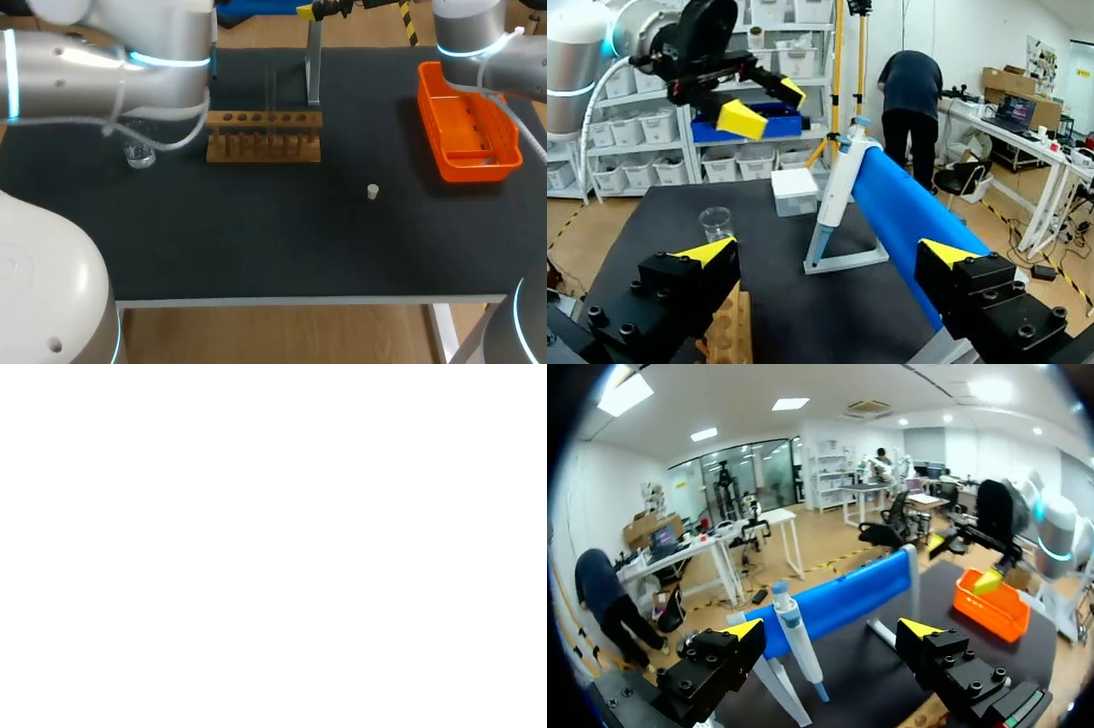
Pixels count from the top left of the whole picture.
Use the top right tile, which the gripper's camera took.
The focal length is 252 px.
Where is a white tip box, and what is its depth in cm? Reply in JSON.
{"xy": [793, 192], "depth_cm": 58.7}
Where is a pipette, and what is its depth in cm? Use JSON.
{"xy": [835, 196], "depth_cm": 30.3}
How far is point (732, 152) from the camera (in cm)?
211.6
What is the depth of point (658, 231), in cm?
49.7
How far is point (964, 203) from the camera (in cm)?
198.0
